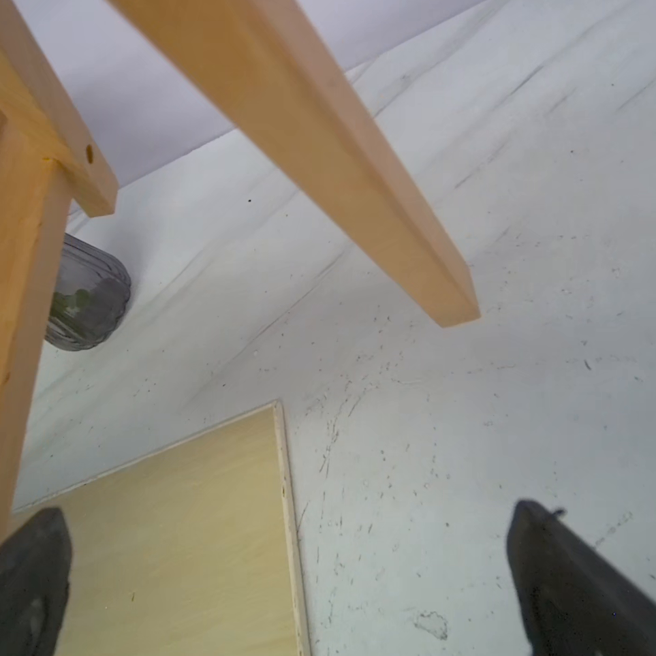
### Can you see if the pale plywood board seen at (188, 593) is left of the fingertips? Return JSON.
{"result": true}

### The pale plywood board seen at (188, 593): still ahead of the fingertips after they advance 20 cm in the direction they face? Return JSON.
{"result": false}

